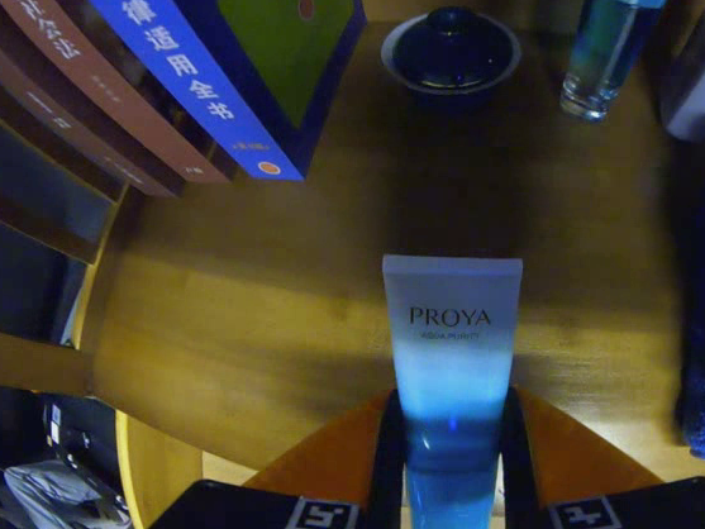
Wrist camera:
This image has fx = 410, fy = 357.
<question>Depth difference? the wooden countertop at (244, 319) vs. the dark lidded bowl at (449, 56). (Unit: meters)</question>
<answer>0.038 metres</answer>
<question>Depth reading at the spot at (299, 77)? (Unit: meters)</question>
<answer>0.243 metres</answer>
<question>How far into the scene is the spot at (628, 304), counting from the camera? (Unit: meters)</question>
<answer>0.199 metres</answer>
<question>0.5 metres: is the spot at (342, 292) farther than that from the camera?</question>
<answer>no</answer>
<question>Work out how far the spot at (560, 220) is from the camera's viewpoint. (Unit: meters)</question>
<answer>0.224 metres</answer>
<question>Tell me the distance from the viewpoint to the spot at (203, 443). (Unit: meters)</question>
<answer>0.245 metres</answer>
